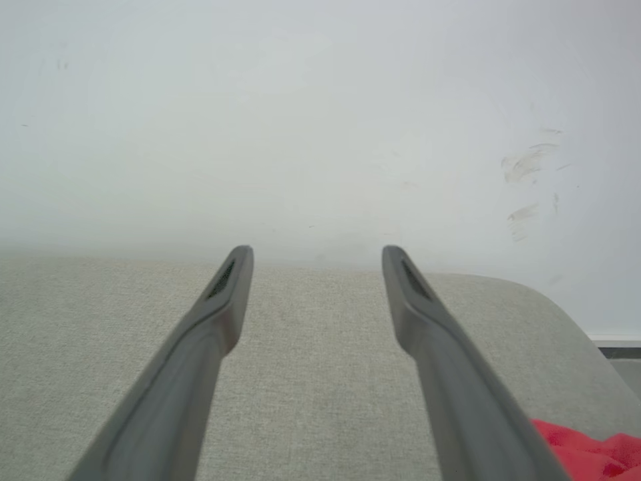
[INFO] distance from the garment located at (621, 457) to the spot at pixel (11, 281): 66.6cm
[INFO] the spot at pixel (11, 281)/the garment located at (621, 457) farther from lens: the spot at pixel (11, 281)
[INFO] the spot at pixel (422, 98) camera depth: 48.6cm
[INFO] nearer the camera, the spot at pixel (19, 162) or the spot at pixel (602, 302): the spot at pixel (19, 162)
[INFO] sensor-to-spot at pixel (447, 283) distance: 44.4cm
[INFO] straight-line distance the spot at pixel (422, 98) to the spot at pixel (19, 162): 70.1cm
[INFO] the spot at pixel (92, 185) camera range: 57.2cm
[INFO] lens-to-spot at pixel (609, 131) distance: 50.5cm
